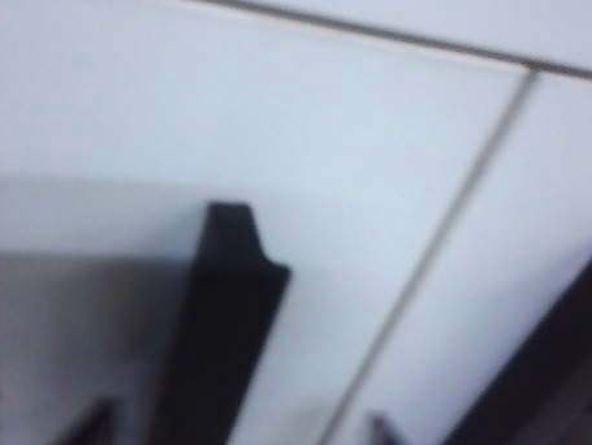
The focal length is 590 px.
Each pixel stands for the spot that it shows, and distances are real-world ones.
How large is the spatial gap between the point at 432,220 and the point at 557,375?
0.154 ft

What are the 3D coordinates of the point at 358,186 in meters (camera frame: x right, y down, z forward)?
(0.008, -0.005, 0.079)

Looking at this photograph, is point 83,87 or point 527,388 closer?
point 83,87

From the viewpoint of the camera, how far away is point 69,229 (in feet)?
0.239

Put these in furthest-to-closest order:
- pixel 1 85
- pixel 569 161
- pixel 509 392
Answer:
pixel 509 392, pixel 569 161, pixel 1 85

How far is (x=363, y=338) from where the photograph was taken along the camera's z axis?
10.3 centimetres

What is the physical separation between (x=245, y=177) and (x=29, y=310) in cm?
3.5

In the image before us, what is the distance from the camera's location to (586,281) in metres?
0.107

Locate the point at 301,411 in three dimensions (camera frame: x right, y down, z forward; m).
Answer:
(0.001, 0.036, 0.114)

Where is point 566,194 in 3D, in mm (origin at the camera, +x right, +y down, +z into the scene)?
(42, -4, 93)

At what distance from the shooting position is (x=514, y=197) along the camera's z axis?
0.091 metres

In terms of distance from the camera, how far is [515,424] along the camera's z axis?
121 millimetres

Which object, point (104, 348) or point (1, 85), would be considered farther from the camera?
point (104, 348)

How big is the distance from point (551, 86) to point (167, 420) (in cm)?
7.1

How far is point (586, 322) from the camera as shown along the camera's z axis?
0.107 m

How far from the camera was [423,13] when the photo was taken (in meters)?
0.066

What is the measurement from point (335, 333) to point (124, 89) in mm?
56

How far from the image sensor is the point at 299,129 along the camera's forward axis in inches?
2.79

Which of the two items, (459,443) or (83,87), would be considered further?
(459,443)

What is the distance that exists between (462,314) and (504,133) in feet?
0.128

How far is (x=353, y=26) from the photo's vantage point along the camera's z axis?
0.211 feet

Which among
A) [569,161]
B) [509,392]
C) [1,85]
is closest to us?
[1,85]
